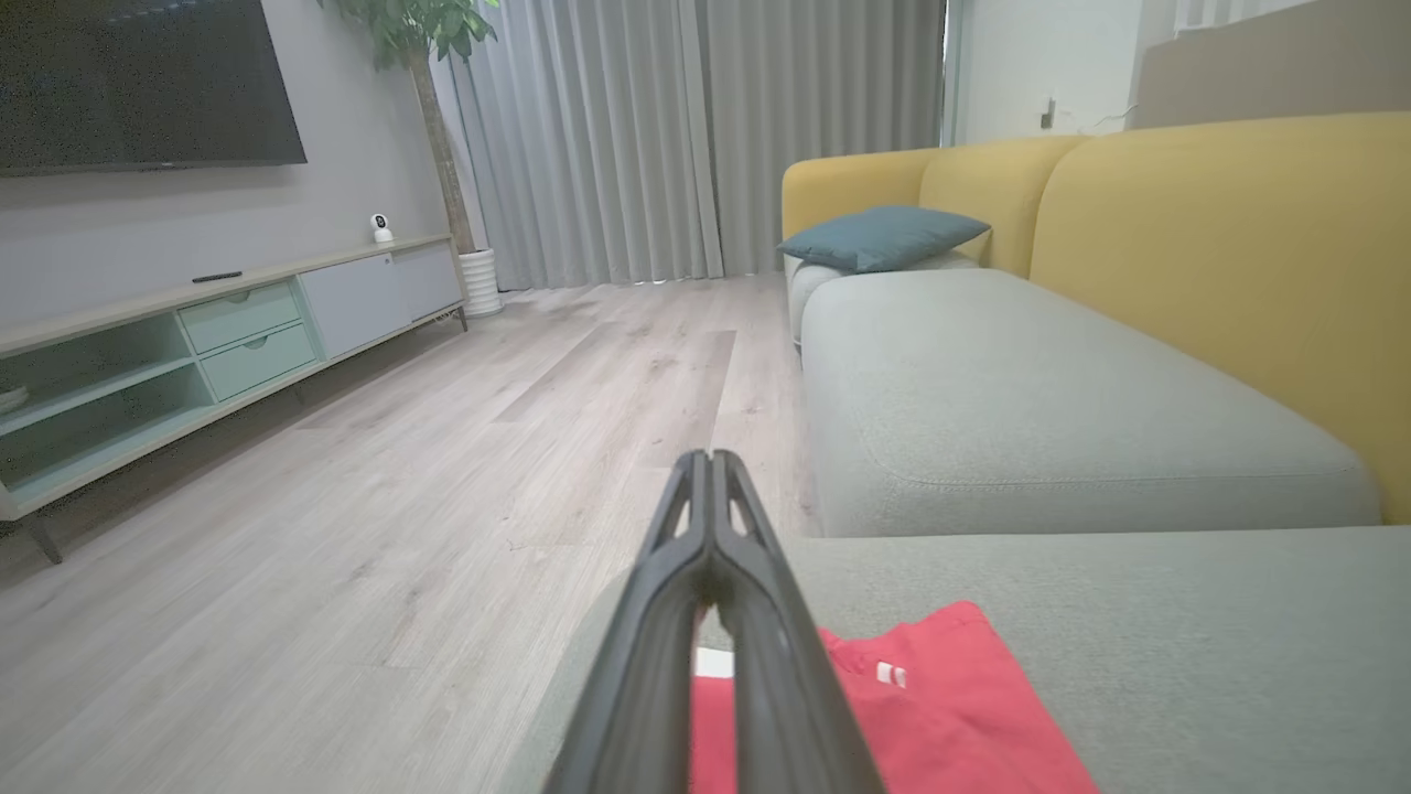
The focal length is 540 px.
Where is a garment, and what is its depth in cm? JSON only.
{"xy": [962, 735], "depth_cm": 26.7}
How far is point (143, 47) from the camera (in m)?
1.55
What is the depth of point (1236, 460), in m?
0.54
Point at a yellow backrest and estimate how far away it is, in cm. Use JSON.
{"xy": [1221, 233], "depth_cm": 78.9}
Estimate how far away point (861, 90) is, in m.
3.17
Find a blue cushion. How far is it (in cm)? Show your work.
Location: (874, 240)
Edge pixels: (785, 252), (986, 224)
Size in pixels = √((986 - 785)² + (252 - 224)²) = 203 px
True size ≈ 61.6 cm
Depth = focal length × true size / size in pixels = 540 × 61.6 / 203 = 163.9 cm
